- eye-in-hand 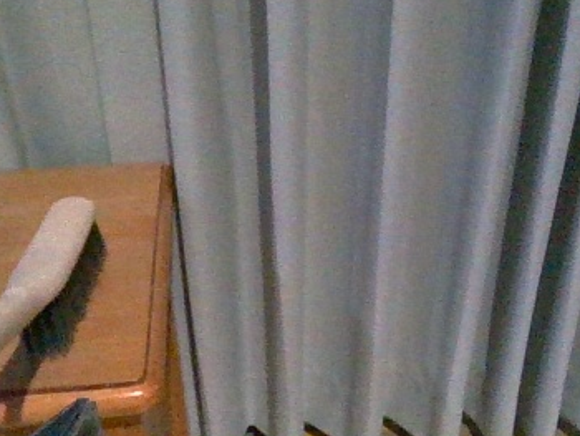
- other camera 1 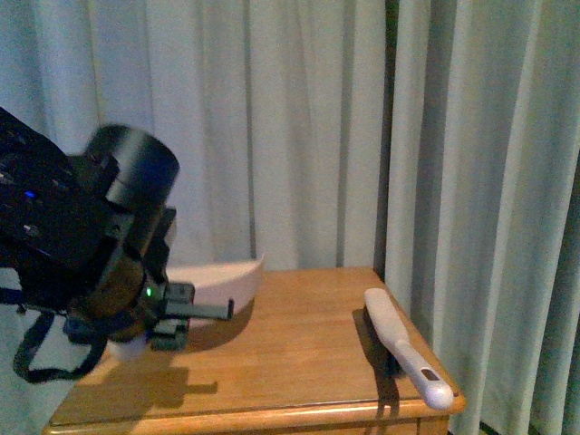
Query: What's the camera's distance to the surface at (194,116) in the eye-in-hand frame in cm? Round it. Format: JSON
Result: {"estimate_cm": 73}
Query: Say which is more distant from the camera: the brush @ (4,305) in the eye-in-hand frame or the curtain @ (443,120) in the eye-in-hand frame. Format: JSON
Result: {"estimate": "curtain"}
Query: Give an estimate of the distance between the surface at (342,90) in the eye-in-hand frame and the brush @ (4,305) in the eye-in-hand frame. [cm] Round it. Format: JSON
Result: {"estimate_cm": 51}
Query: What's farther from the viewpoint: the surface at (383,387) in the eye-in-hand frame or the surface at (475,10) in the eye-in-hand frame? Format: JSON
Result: {"estimate": "surface at (383,387) in the eye-in-hand frame"}
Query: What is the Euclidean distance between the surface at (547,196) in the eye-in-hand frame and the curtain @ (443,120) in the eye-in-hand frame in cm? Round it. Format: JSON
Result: {"estimate_cm": 16}
